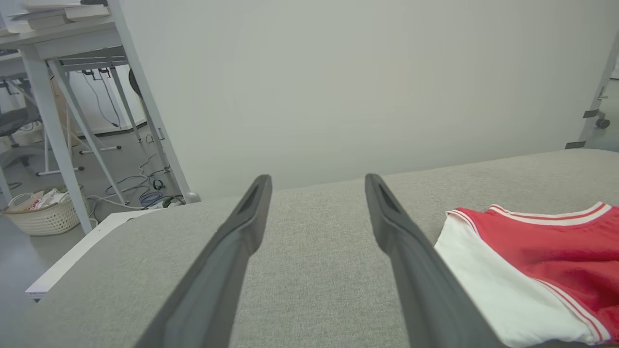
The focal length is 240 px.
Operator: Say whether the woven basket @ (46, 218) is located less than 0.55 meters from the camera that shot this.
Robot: no
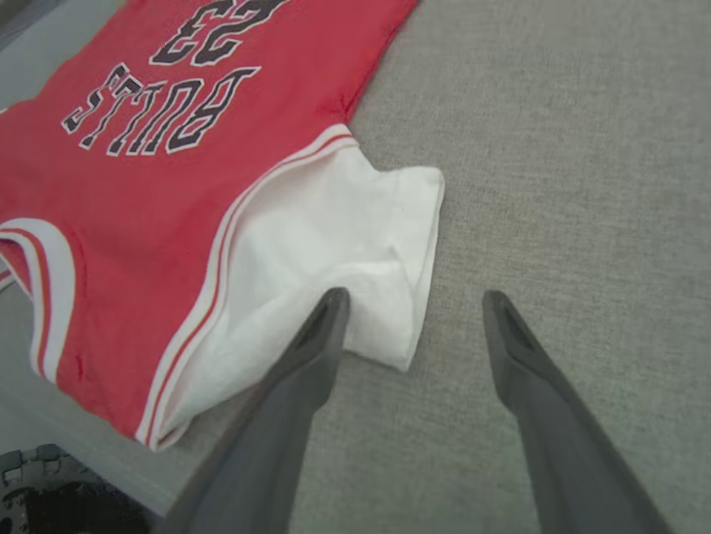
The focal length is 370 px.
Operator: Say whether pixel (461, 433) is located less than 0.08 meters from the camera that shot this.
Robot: no
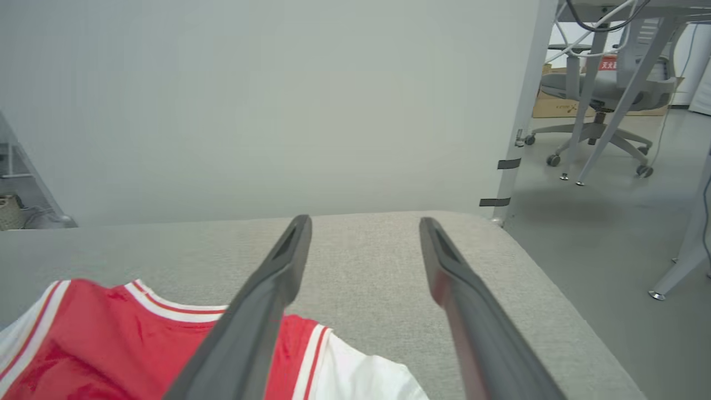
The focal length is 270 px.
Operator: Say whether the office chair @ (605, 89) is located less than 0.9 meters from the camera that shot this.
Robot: no
